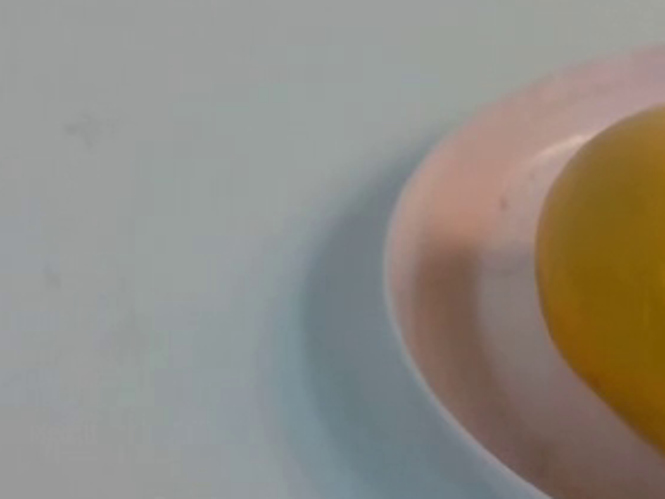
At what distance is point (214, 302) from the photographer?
0.337 meters

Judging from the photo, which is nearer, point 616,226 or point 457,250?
point 616,226

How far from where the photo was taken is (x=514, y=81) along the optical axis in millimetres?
402

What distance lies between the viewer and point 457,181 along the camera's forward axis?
0.347 m

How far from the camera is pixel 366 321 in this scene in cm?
32.8

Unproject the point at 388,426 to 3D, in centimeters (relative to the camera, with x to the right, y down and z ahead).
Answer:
(1.2, 3.7, 30.1)

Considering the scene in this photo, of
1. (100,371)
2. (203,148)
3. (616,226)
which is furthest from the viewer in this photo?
(203,148)

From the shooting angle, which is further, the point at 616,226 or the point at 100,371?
the point at 100,371

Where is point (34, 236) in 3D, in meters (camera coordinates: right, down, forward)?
(-0.075, -0.003, 0.362)

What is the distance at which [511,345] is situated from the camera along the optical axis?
31.7 cm

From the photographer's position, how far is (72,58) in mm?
430

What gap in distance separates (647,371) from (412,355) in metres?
0.059

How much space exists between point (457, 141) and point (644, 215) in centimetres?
9.1

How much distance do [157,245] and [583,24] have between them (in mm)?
149

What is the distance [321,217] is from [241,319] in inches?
1.62

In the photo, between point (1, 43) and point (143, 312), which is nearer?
point (143, 312)

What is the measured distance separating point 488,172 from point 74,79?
135mm

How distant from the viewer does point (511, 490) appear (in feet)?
0.896

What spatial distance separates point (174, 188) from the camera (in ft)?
1.229

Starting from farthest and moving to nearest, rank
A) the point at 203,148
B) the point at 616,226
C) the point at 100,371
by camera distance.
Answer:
the point at 203,148 → the point at 100,371 → the point at 616,226

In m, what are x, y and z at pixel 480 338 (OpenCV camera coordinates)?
(0.033, 0.020, 0.319)

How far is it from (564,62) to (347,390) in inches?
5.62

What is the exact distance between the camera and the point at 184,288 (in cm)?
34.2
